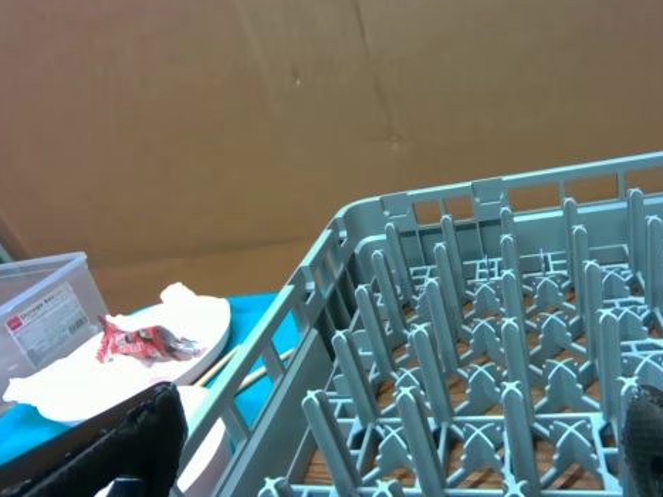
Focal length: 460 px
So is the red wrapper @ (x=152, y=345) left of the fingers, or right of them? left
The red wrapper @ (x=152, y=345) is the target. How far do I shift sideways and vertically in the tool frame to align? 0.23 m to the left, 0.20 m down
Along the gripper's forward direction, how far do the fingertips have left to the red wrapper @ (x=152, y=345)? 0.27 m
